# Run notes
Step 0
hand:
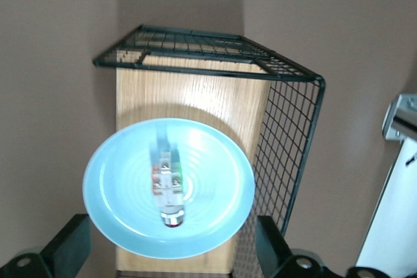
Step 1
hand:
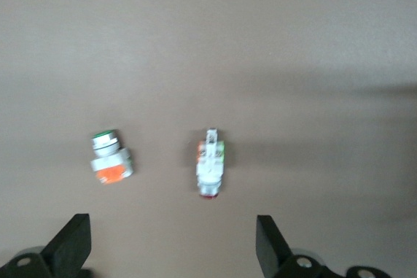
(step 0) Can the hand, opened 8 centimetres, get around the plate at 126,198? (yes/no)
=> No
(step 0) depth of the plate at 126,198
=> About 32.6 centimetres
